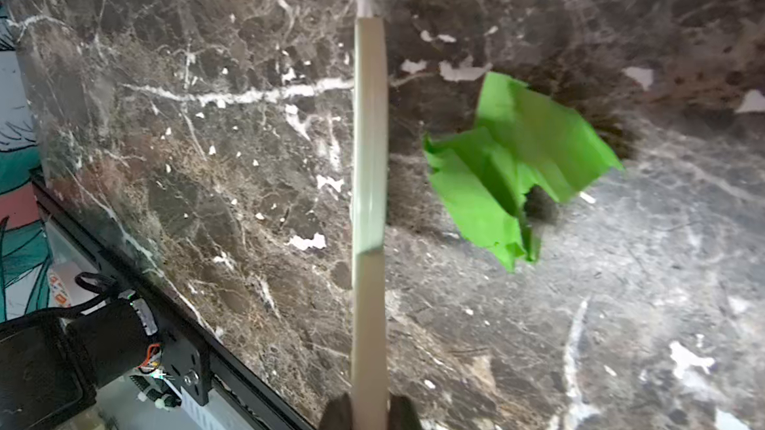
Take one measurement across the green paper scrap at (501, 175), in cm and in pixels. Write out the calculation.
Actual span ≈ 5.6 cm
Edge pixels: (456, 224), (565, 107)
Apparent span = √((565 - 456)² + (224 - 107)²) = 160 px
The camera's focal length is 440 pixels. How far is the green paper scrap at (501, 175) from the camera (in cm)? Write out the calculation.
Distance from the camera = focal length · actual span / apparent span = 440 · 5.6 / 160 = 15.4 cm
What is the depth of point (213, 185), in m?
0.308
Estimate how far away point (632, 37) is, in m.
0.131
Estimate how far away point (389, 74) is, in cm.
18.9
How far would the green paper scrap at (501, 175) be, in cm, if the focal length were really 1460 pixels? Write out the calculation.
Distance from the camera = focal length · actual span / apparent span = 1460 · 5.6 / 160 = 51.1 cm
